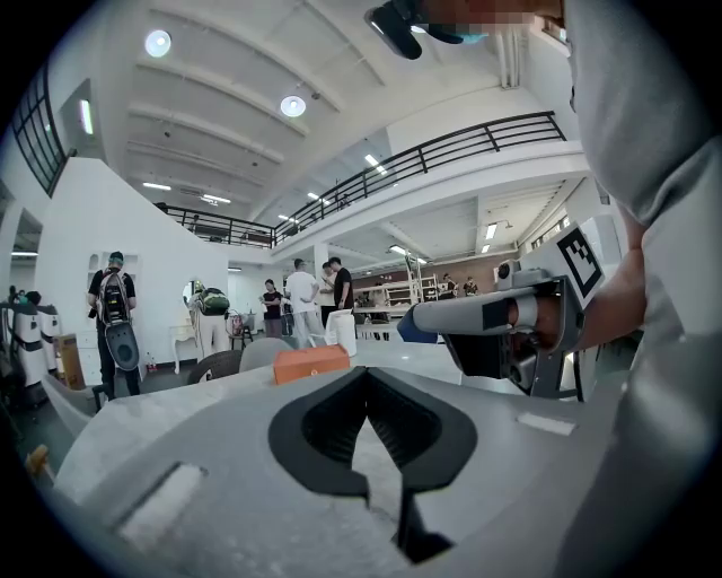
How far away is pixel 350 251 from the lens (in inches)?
212.61

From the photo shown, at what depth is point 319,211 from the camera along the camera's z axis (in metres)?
4.141

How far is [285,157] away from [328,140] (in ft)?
6.852

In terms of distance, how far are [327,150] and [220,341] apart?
5063mm

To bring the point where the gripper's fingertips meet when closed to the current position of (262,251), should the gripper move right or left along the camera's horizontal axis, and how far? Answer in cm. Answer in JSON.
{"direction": "left", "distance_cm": 319.4}

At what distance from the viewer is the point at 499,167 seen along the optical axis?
1769 mm

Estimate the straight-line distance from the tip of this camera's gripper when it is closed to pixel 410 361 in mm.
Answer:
559

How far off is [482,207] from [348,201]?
2.835 meters

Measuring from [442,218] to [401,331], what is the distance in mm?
3113

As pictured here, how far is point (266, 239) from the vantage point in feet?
16.971

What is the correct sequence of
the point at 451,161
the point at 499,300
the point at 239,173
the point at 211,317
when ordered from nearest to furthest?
the point at 499,300
the point at 211,317
the point at 451,161
the point at 239,173

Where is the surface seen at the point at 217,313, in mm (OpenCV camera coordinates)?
(-1685, 353, 1587)

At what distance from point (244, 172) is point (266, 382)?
745.0cm

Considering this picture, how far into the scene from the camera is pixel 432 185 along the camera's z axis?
235.1 cm

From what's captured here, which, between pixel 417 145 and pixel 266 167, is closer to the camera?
pixel 417 145

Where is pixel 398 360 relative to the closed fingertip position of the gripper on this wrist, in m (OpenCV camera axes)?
(0.128, 0.247, 0.503)

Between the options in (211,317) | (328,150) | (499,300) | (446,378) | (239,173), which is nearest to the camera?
(499,300)

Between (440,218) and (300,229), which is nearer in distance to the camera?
(440,218)

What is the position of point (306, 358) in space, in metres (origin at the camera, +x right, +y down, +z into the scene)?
(-0.188, 0.250, 0.517)

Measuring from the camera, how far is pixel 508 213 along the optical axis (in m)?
3.138

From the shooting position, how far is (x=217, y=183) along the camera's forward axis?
4.829 metres

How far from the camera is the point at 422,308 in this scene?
14.6 centimetres

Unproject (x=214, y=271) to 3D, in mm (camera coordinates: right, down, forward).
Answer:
(-2837, -215, 2636)

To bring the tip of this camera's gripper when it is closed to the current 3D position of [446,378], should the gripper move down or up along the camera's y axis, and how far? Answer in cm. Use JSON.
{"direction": "down", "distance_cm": 22.1}

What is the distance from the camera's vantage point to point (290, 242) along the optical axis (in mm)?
4392

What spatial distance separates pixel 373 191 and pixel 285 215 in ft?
21.680

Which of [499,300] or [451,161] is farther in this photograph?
[451,161]
